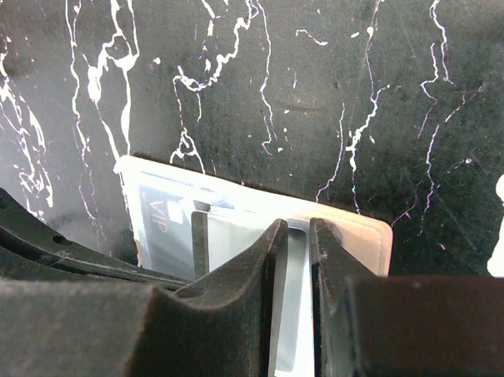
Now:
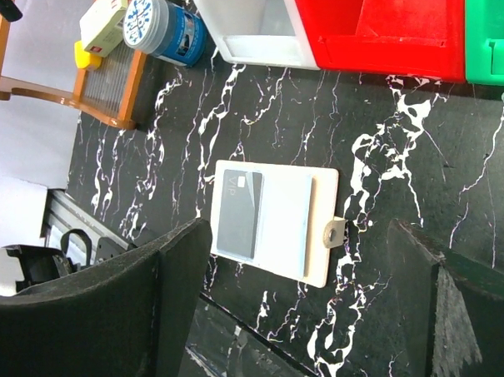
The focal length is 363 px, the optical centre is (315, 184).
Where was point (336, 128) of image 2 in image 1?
[444, 126]
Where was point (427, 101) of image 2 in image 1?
out of view
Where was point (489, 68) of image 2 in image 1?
out of view
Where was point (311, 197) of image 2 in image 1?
hidden
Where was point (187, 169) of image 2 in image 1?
[93, 167]
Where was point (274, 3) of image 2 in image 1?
out of view
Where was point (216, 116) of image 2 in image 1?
[114, 63]
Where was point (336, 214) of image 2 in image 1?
hidden
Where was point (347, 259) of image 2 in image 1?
out of view
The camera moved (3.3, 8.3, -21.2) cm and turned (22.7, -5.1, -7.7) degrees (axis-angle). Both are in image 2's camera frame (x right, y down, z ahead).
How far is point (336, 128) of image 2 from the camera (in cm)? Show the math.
In image 1: (444, 126)
Lens distortion: small
Without the rotation = (444, 126) rotated by (-22.7, 5.1, 7.7) degrees = (483, 294)
Disparity in y = 294 - 128 = 166 px
Pixels from centre = 294 - 184 = 110 px
Depth = (focal length · move down - pixels from centre · move ahead) / disparity = (363 · 8.3 - 110 · (-21.2)) / 166 = (3012.9 - (-2332)) / 166 = 5344.9 / 166 = 32.2 cm
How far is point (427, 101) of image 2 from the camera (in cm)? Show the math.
In image 1: out of view, so can't triangulate
Estimated depth ≈ 27.4 cm
